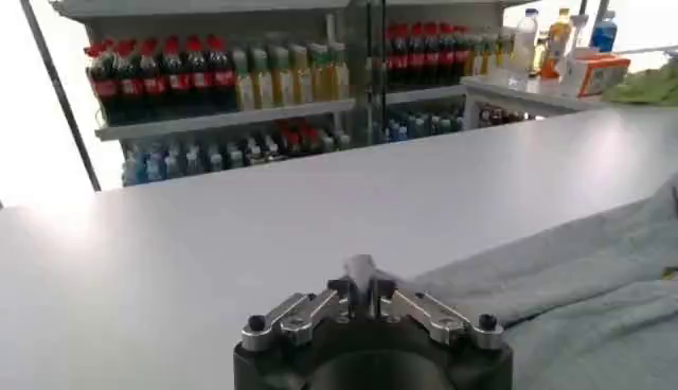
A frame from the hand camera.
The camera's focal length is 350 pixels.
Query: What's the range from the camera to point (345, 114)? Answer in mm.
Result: 1496 mm.
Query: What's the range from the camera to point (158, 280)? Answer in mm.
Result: 319 mm.
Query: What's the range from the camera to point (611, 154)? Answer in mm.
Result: 551 mm.
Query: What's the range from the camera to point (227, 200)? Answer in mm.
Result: 458 mm.
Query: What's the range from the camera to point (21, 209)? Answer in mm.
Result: 460 mm.
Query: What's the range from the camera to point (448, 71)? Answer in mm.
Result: 1465 mm.
